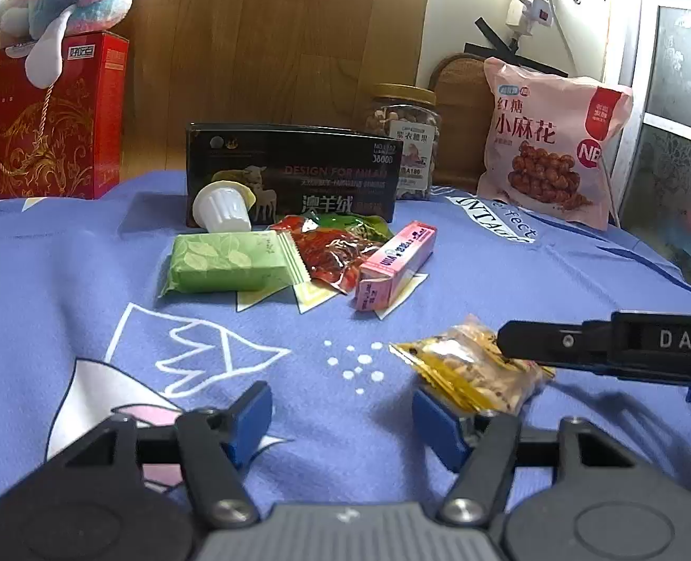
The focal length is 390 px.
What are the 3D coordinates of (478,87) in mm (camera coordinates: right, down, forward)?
(205, -304, 534)

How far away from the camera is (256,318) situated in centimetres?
21.1

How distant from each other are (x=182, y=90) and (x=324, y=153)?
0.281 meters

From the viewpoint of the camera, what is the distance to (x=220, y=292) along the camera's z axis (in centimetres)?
22.9

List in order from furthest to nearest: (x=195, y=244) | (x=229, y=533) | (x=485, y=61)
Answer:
(x=485, y=61) → (x=195, y=244) → (x=229, y=533)

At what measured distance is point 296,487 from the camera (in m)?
0.124

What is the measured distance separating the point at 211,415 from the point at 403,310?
0.163m

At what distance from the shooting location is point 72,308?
0.186m

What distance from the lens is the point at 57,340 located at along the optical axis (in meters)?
0.162

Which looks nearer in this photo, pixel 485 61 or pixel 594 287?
pixel 594 287

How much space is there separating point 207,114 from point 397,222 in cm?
30.9

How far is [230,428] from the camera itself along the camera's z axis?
0.093 metres

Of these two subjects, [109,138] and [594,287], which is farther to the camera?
[109,138]

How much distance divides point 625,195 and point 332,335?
734mm

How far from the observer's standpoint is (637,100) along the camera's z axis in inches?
21.77

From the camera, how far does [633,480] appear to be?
0.054 m

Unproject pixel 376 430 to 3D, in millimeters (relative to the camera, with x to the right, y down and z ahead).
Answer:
(13, 62, 154)

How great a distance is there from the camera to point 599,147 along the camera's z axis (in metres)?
0.453

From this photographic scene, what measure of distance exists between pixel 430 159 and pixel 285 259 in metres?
0.332

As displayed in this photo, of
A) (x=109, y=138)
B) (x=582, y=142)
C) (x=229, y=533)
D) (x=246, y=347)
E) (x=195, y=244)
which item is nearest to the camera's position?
(x=229, y=533)

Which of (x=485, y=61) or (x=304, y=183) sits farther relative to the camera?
(x=485, y=61)

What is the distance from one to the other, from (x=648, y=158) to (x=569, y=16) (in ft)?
1.014

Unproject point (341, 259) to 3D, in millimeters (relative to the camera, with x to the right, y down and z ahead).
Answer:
(-3, -14, 270)
